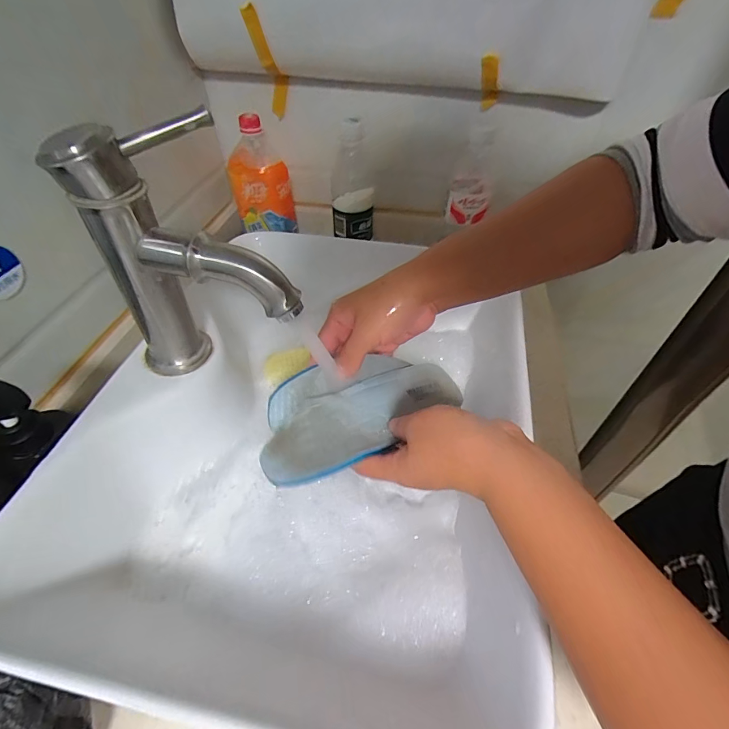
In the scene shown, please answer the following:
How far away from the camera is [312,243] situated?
0.509 metres

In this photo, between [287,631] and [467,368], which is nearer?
[287,631]

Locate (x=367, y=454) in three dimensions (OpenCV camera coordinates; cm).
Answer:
(0.2, 6.9, 30.1)

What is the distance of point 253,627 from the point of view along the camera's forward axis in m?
0.295

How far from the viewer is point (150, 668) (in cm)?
28.0

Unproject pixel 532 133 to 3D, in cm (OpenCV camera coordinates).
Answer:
(27.8, -38.1, 65.4)

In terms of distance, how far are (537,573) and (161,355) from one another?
1.050 feet

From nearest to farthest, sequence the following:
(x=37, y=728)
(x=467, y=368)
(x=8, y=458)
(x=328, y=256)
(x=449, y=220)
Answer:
(x=37, y=728) → (x=8, y=458) → (x=467, y=368) → (x=328, y=256) → (x=449, y=220)

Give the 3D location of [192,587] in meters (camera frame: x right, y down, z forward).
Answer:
(-0.139, 0.181, 0.321)

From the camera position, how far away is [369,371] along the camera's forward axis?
0.353 m

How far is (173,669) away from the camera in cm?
27.7

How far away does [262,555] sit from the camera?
33.5cm

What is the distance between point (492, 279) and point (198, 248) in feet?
0.736

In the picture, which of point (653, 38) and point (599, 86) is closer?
point (653, 38)

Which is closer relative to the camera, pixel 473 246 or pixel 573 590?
pixel 573 590

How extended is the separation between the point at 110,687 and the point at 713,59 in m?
0.841

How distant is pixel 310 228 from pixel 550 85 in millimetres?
410

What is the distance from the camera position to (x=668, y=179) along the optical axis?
274mm

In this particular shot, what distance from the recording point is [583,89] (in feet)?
1.736

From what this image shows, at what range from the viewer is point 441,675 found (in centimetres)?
26.6

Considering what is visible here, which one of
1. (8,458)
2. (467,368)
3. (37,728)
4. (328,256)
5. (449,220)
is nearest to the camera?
(37,728)

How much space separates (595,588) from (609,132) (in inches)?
23.73

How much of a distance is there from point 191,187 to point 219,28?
0.788 feet
